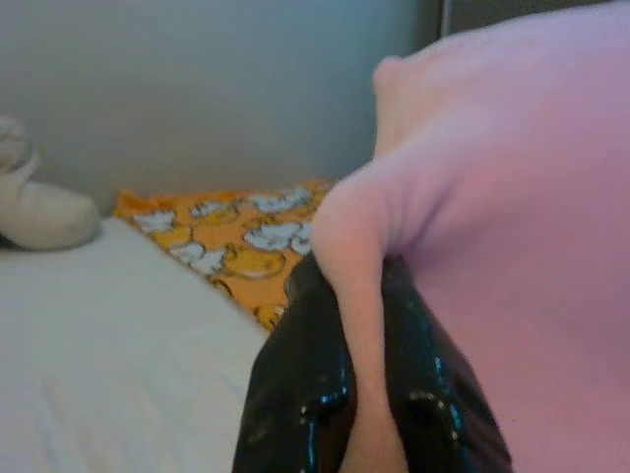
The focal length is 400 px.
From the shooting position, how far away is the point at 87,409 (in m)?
0.481

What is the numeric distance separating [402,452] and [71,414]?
1.792 ft

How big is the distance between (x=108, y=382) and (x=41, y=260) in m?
0.510

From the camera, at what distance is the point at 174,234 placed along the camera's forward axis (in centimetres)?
102.7

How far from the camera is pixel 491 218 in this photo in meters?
0.107

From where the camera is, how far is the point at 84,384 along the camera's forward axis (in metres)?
0.522

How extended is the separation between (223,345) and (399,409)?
1.911 ft

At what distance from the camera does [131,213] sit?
3.926ft

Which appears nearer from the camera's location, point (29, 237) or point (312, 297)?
point (312, 297)

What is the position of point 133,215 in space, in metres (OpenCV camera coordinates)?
(-0.548, -0.059, 1.177)

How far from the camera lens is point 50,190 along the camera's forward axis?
940 millimetres

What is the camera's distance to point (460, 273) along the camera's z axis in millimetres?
103

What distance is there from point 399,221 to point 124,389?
1.777ft

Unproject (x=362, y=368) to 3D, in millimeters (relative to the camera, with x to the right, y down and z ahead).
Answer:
(6, 21, 63)

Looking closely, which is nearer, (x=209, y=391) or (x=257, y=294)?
(x=209, y=391)

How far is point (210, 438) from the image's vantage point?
1.451 feet

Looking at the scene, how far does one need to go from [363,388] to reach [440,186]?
0.056 meters

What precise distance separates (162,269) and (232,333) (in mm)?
297

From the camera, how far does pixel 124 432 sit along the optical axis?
0.450 meters

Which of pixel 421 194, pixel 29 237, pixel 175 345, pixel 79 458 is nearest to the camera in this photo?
pixel 421 194

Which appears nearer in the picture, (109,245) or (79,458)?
(79,458)

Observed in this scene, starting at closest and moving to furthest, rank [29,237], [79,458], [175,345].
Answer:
[79,458]
[175,345]
[29,237]

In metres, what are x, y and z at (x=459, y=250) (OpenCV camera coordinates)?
(0.036, 0.004, 0.104)
